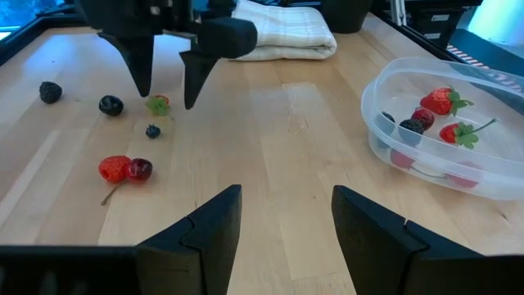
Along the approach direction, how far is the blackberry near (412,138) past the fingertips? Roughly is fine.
~110 mm

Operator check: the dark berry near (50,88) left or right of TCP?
left

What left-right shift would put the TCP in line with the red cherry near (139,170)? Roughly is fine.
121 mm left

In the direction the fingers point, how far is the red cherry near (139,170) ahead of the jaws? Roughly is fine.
~116 mm

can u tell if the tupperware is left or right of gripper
right

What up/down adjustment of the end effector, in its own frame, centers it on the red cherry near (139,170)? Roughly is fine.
41 mm down

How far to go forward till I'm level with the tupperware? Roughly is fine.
~84 mm

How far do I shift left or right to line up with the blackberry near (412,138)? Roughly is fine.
110 mm right

